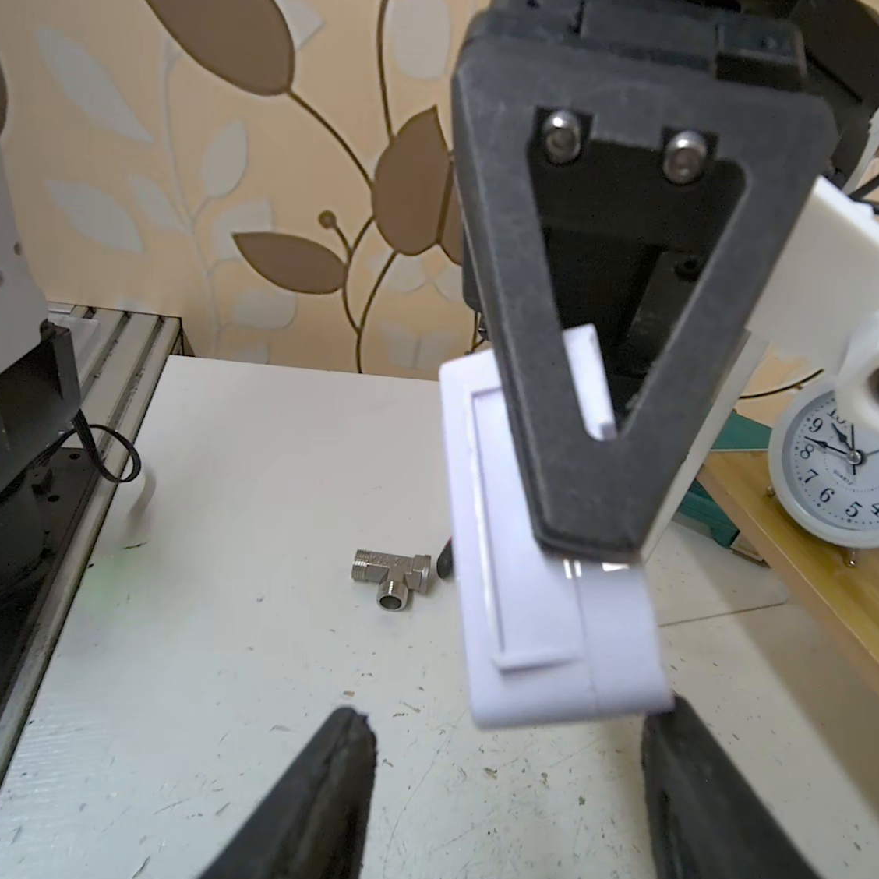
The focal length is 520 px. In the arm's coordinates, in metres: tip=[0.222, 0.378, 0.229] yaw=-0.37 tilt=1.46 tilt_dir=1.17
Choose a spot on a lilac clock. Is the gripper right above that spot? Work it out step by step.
Lilac clock: at (541, 628)
Going straight down, the gripper lands at: (504, 737)
Gap right in the image: about -0.003 m
Gap up in the image: about -0.003 m
Image right, in the arm's axes = (cos(yaw), sin(yaw)) = (cos(-0.37), sin(-0.37)) = (0.932, -0.362)
Image up, in the arm's axes = (-sin(yaw), cos(yaw)) = (0.362, 0.932)
Move = gap right * image right + gap up * image up = -0.003 * (0.932, -0.362) + (-0.003) * (0.362, 0.932) = (-0.004, -0.002) m
Target = tip + move = (0.222, 0.378) + (-0.004, -0.002) = (0.218, 0.376) m
Distance to move = sqrt((-0.004)^2 + (-0.002)^2) = 0.004 m
Lined up (within 0.02 m)? 0.004 < 0.02, so yes
